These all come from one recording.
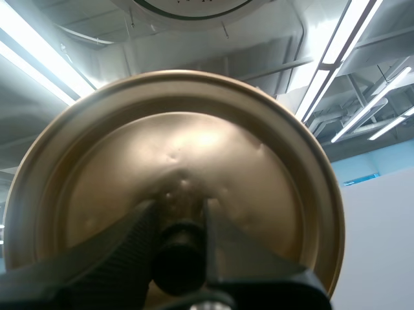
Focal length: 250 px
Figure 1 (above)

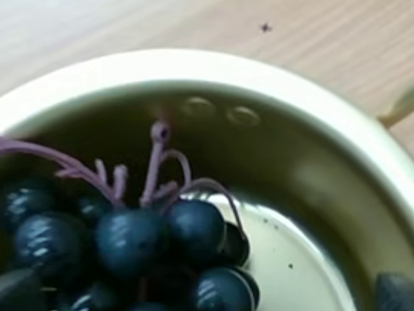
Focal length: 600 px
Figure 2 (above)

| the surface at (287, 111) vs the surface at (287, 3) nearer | the surface at (287, 111) |
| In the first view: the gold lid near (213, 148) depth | 5.7 inches |
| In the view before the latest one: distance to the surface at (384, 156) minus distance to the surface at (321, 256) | 174.6 inches |
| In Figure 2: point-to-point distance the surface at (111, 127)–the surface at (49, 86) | 0.8 inches |
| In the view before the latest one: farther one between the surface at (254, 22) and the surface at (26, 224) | the surface at (254, 22) |
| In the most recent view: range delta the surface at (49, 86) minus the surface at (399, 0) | -3.3 inches |
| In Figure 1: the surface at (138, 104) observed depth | 5.5 inches |
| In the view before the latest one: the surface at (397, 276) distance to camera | 18.3 inches |
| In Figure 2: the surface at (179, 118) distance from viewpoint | 7.3 inches |
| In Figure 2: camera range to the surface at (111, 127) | 7.2 inches |
